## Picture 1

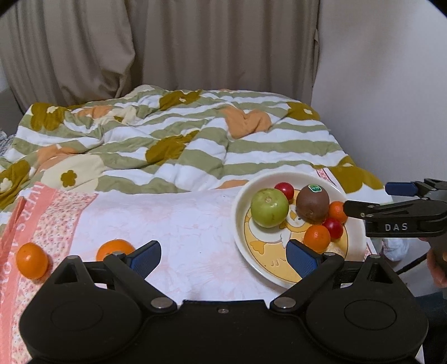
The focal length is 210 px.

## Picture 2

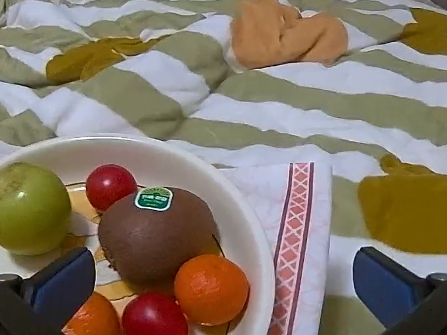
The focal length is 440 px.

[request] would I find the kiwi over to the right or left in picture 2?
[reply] left
